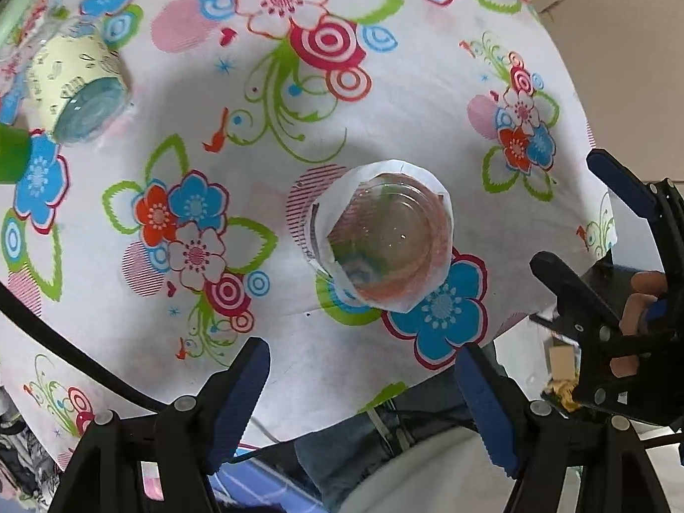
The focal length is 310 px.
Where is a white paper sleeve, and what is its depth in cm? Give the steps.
Position in the image: (386, 242)
Endpoints: (332, 278), (444, 187)
Apparent size = √((444 - 332)² + (278 - 187)²) = 144 px
Actual size ≈ 6.4 cm
Depth = focal length × actual size / apparent size = 310 × 6.4 / 144 = 13.8 cm
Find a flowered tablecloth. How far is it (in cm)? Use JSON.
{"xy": [283, 125], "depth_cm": 17.8}
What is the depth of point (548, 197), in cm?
22.6
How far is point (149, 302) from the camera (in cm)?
17.6
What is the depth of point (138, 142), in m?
0.158
